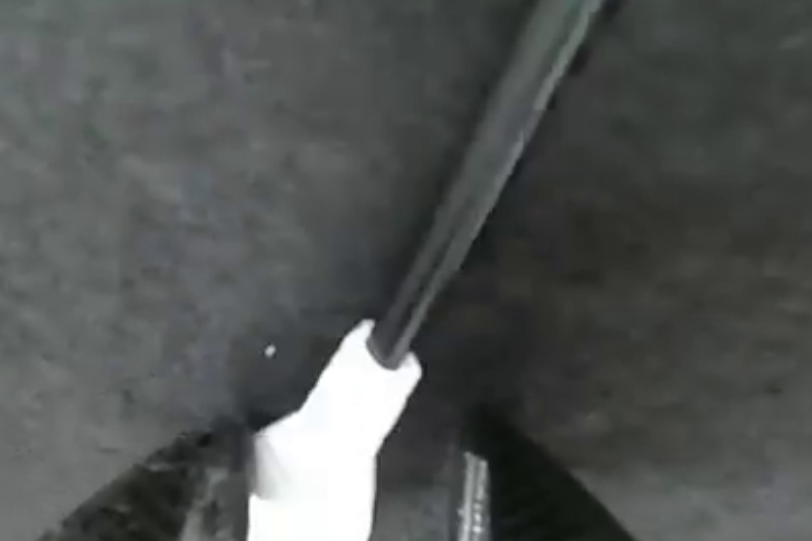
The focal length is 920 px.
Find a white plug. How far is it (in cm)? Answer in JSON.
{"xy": [316, 458], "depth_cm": 11.6}
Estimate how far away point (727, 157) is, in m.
0.081
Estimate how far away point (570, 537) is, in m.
0.102
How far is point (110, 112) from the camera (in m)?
0.083
